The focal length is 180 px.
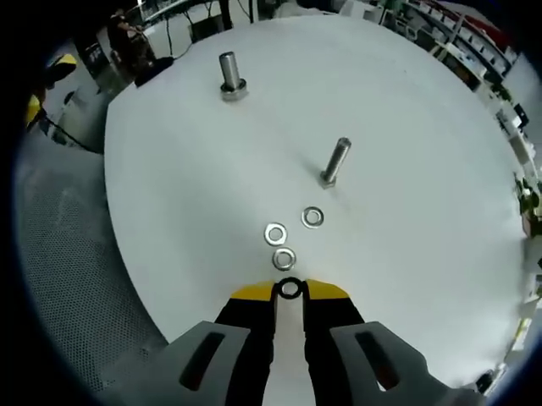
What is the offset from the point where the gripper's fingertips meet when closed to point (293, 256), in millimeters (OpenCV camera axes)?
(-2, -10, 17)

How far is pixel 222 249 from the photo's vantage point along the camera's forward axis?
0.146 m

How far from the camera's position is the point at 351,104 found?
7.93 inches

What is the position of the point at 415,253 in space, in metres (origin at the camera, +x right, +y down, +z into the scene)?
(0.136, 0.052, 0.141)

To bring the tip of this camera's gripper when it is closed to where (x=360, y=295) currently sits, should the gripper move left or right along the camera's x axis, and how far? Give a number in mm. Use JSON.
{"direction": "right", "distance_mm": 57}

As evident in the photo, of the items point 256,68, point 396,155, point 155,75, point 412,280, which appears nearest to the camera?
point 412,280

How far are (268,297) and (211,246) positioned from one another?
0.278 feet

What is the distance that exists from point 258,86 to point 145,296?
0.979 feet

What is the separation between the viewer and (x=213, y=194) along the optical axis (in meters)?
0.163

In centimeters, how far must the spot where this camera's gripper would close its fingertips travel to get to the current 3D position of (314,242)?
3.4

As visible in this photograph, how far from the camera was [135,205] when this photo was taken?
16.0 cm

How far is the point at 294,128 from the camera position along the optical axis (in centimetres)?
18.6

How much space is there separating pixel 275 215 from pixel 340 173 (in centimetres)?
7.5

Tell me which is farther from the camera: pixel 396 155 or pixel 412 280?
pixel 396 155

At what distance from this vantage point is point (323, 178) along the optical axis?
16.3 centimetres

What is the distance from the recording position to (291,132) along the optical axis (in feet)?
0.604

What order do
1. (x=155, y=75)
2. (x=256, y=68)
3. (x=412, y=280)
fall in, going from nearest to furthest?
(x=412, y=280)
(x=256, y=68)
(x=155, y=75)

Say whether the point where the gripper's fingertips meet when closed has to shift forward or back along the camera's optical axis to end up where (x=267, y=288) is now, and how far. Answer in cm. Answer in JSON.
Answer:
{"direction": "back", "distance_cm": 3.3}

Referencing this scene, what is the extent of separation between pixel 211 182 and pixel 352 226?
0.140 meters

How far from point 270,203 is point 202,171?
0.262 feet

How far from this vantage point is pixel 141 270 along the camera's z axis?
5.40 inches

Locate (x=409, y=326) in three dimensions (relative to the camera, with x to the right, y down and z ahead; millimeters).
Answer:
(132, 128, 117)

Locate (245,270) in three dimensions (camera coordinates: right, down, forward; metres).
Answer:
(-0.031, 0.057, 0.141)

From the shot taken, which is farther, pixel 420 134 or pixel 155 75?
pixel 155 75

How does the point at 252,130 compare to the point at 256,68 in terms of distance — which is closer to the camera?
the point at 252,130

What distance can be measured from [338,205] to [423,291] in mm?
138

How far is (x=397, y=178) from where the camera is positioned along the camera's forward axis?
16.7 centimetres
